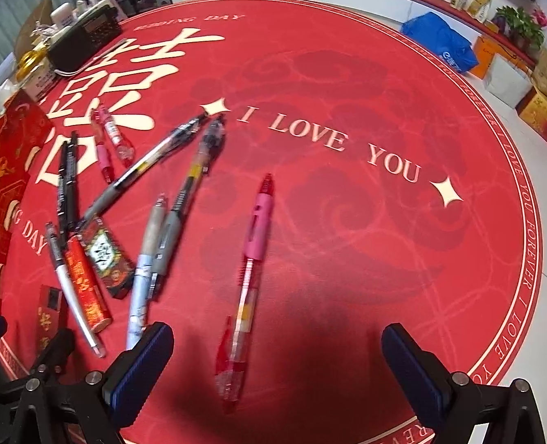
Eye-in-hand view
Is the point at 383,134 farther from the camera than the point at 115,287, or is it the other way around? point at 383,134
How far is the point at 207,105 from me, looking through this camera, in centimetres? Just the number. 19.7
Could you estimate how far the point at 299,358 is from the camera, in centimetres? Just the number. 12.0
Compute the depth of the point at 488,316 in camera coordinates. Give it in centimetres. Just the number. 11.6
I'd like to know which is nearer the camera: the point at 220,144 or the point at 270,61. point at 220,144
